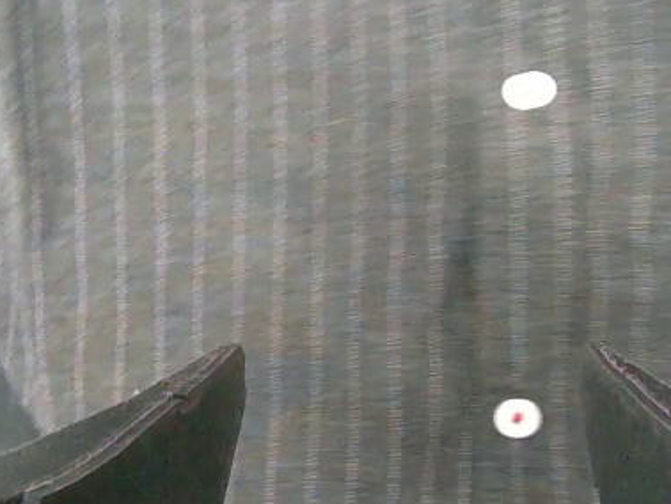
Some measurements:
**How far would I have to move to get from the spot at (373,323) to the spot at (86,274) in a straight line? Measure in inches.**
Roughly 3.6 in in a straight line.

**How far would I have to move to get from the spot at (595,29) to the spot at (110,244) in a straight line? Measure in inches.**
Roughly 6.2 in in a straight line.

**How far would I have to move to get from the spot at (292,299) to the spot at (36,52) in a straight line? Measure in inches.**
Roughly 4.4 in in a straight line.

**12 in — is the spot at (110,244) closer than that to the camera? (yes/no)**
Yes

**Which is nearer to the camera, would you say: the spot at (595,29) or the spot at (292,299)?**
the spot at (595,29)

